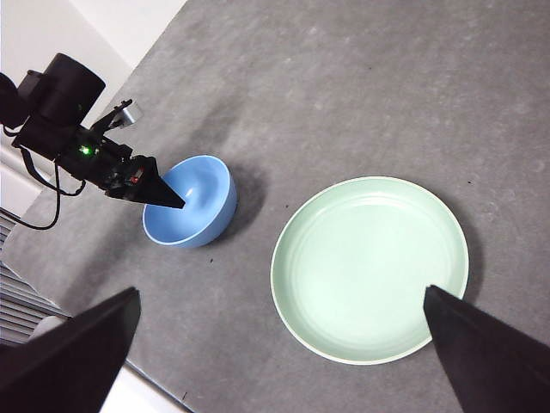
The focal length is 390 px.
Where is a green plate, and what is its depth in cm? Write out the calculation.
Position in the image: (369, 270)
Endpoints: (309, 348), (426, 189)
Apparent size = √((426 - 309)² + (348 - 189)²) = 197 px
Real size ≈ 19.9 cm
Depth = focal length × real size / apparent size = 390 × 19.9 / 197 = 39.4 cm
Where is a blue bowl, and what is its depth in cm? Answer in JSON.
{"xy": [194, 214], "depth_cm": 55.2}
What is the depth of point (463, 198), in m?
0.408
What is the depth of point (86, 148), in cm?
43.4
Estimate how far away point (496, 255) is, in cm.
36.7
